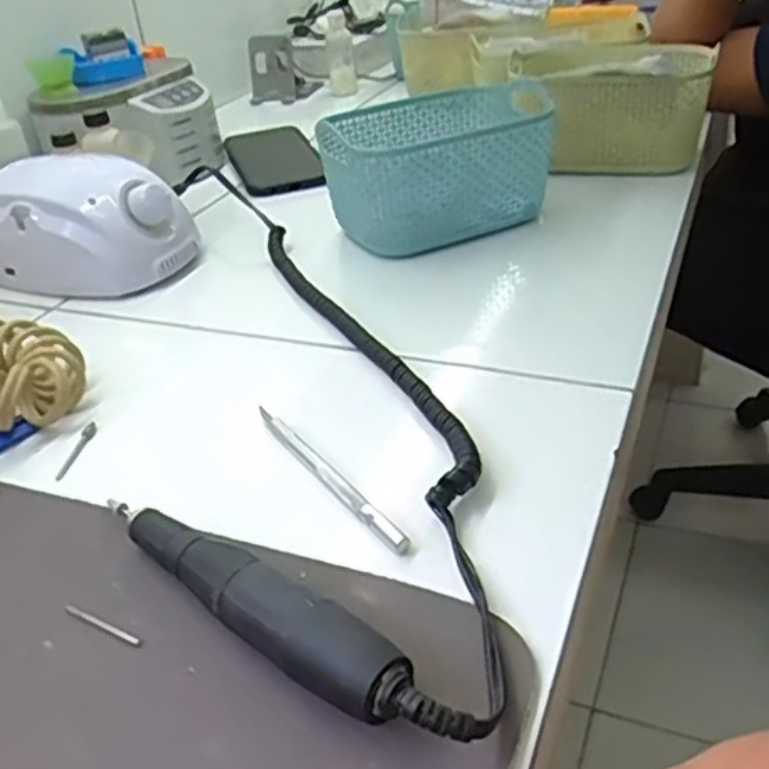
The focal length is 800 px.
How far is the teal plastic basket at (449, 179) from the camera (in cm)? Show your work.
Edge pixels: (327, 188), (553, 140)
True size ≈ 18.0 cm
Size in pixels = √((553 − 327)² + (188 − 140)²) = 231 px
Distance = focal length × true size ÷ size in pixels = 800 × 18.0 ÷ 231 = 62.3 cm
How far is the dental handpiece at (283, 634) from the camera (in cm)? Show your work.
Edge pixels: (110, 502), (494, 728)
True size ≈ 16.3 cm
Size in pixels = √((494 − 110)² + (728 − 502)²) = 446 px
Distance = focal length × true size ÷ size in pixels = 800 × 16.3 ÷ 446 = 29.2 cm
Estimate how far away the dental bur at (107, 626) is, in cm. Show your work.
Edge pixels: (64, 607), (142, 645)
True size ≈ 3.4 cm
Size in pixels = √((142 − 64)² + (645 − 607)²) = 87 px
Distance = focal length × true size ÷ size in pixels = 800 × 3.4 ÷ 87 = 31.3 cm
